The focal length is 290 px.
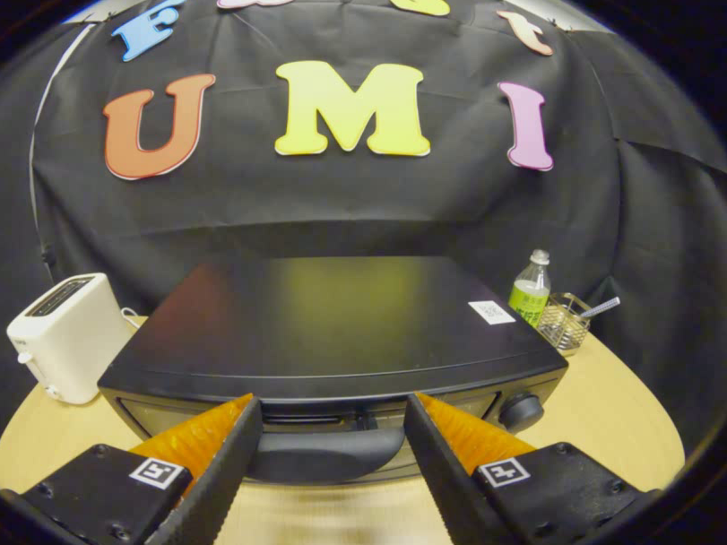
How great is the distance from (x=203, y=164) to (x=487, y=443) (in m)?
0.69

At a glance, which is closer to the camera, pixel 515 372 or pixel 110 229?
pixel 515 372

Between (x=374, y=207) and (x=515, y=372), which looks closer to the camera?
(x=515, y=372)

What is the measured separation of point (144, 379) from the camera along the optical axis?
128 millimetres

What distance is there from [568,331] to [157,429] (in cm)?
65.1

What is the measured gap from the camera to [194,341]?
6.81 inches

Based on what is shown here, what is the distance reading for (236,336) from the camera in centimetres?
18.4

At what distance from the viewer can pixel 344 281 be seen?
0.919ft

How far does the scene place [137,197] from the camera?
49.3 cm

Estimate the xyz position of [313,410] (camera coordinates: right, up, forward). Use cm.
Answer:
(-2.6, -8.6, 13.7)

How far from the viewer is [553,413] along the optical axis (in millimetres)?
300

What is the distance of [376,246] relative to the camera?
2.093 feet

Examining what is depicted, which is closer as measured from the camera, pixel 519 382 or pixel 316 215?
pixel 519 382

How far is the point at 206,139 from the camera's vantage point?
504 mm

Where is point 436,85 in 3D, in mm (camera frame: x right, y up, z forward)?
(198, 543, 558)

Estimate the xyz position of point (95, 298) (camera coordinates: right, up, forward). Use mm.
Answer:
(-419, -39, 303)

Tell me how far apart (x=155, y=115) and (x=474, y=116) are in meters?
0.78

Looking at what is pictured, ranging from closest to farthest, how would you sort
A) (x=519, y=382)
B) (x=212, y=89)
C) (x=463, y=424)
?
(x=463, y=424) → (x=519, y=382) → (x=212, y=89)

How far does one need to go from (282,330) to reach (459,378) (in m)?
0.13

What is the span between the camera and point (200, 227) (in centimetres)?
55.7

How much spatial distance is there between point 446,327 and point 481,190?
551mm

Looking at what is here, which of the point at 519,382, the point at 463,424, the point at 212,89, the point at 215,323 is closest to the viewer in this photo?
the point at 463,424

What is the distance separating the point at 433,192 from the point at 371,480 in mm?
622
